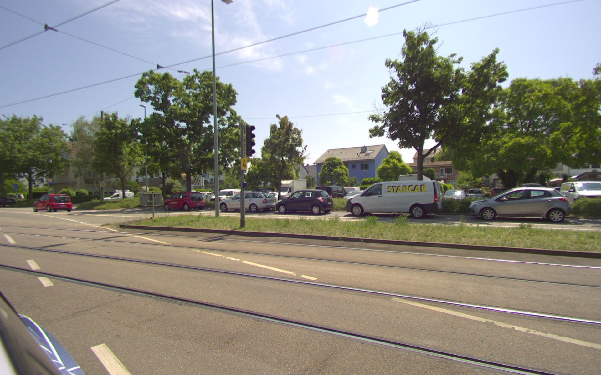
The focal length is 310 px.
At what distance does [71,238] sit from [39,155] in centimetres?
4368

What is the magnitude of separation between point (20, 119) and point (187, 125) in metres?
34.2

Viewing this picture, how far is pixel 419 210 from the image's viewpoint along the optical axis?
1565 cm

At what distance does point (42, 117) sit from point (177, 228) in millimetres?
46719

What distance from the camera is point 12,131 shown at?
4284 centimetres

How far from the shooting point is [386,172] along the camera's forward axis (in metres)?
42.5

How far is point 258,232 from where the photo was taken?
10082mm

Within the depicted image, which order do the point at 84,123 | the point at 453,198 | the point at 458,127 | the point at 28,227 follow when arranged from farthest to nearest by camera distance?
the point at 84,123 > the point at 453,198 > the point at 458,127 > the point at 28,227

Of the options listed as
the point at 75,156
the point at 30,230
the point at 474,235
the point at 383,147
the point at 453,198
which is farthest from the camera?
the point at 383,147

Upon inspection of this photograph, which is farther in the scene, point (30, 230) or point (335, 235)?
point (30, 230)

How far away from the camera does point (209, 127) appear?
31.0 meters

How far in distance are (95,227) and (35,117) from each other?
41.2 m

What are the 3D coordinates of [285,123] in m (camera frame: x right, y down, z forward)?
(-0.82, -4.61, 23.53)

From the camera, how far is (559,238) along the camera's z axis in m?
7.28

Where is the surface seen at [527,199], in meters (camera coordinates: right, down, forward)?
(10.17, 0.55, 13.69)

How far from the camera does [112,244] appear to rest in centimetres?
902

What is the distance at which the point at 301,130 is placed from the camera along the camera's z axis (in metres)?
23.0

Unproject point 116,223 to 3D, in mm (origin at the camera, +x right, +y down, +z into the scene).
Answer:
(-8344, 1691, 14561)

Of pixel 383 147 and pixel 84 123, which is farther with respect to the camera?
pixel 383 147

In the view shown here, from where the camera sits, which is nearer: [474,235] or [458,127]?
[474,235]

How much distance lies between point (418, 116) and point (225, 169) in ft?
63.6

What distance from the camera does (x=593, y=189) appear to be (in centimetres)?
2002

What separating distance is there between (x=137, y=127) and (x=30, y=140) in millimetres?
31325
